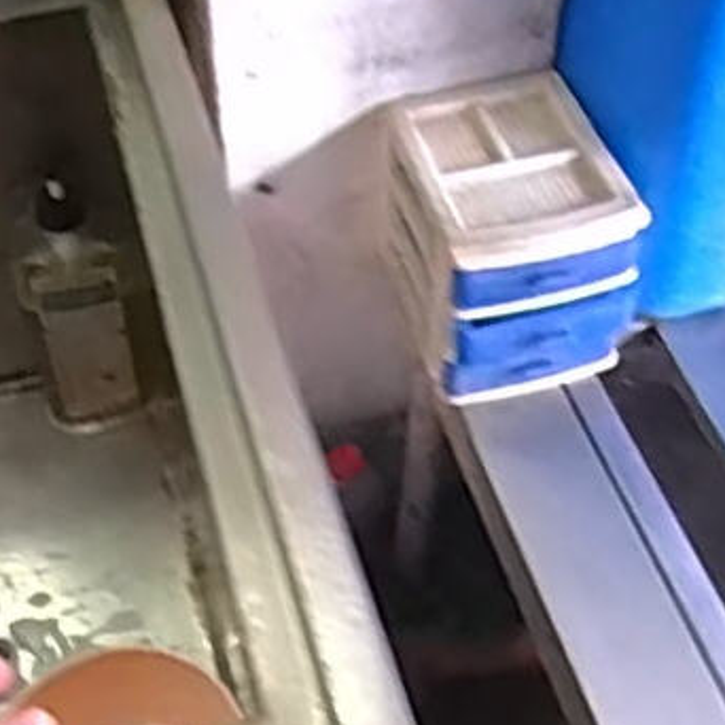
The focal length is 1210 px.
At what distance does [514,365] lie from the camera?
0.859 m

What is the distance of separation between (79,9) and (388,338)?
44.3cm

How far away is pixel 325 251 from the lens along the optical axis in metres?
0.995

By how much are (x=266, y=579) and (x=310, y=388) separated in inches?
23.40

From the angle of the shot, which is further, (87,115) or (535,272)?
(87,115)

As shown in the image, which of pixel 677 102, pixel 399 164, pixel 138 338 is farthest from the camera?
pixel 138 338

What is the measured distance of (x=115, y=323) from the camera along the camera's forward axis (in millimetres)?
1004

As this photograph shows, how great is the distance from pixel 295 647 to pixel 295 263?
501 millimetres

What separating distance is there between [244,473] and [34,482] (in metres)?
0.524

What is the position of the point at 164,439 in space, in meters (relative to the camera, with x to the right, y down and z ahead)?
(-0.168, 0.065, 1.040)

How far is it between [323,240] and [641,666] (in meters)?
0.411

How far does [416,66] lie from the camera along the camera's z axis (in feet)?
2.823

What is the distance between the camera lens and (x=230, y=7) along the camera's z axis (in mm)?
766

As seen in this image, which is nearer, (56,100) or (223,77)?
(223,77)

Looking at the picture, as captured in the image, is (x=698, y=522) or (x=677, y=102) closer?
(x=677, y=102)

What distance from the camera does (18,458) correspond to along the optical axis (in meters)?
1.061

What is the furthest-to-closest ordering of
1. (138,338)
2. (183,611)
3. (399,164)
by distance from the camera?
(138,338), (183,611), (399,164)

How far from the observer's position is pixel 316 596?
0.514m

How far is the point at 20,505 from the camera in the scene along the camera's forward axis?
1035 millimetres

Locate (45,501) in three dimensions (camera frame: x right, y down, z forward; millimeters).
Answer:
(-266, 115, 1035)

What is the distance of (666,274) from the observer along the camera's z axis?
35.31 inches

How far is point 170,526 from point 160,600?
6.0 cm

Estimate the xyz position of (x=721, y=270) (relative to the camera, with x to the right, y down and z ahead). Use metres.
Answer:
(0.269, -0.069, 0.900)
